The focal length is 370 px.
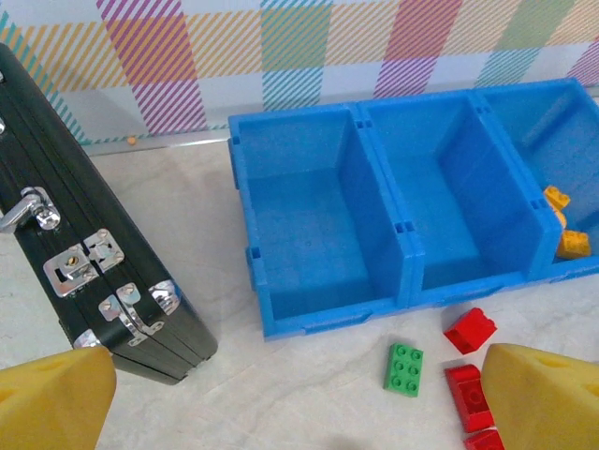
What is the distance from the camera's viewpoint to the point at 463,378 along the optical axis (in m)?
0.386

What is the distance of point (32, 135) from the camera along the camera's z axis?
26.1cm

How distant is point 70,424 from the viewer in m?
0.076

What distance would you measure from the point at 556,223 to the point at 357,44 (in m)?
0.328

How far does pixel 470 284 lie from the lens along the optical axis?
1.305ft

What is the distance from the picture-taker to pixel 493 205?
438 mm

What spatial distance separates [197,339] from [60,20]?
369mm

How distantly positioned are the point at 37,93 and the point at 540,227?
0.476 meters

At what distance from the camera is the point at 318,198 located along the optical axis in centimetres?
50.0

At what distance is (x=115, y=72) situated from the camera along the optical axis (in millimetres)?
458

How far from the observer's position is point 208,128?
571 mm

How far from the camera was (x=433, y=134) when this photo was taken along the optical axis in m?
0.502

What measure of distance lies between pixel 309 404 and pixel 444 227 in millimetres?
282

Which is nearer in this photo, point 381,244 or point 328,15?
point 381,244

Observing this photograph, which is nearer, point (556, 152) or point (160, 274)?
point (160, 274)

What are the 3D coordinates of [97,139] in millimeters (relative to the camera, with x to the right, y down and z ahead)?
(-293, -130, 545)

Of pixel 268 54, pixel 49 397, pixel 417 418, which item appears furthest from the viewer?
pixel 268 54

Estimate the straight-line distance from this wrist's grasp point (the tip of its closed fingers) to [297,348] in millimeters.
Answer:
334

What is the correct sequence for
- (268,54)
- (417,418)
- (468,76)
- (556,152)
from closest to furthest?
(417,418), (268,54), (556,152), (468,76)

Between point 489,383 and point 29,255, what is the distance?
253 millimetres

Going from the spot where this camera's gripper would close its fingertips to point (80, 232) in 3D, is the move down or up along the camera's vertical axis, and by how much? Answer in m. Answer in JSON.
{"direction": "up", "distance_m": 0.031}

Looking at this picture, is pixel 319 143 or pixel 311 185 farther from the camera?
pixel 311 185

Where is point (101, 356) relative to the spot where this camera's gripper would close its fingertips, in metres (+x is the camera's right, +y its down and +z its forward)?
(-0.047, -0.004, -0.005)

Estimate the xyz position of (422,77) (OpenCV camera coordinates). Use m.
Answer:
(0.199, -0.231, 0.567)

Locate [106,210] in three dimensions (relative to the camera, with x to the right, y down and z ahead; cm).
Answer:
(-12.3, -1.0, 23.8)

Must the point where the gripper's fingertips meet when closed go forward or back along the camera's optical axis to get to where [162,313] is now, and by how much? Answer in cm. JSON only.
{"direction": "forward", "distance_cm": 12.5}

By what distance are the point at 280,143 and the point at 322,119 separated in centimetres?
5.9
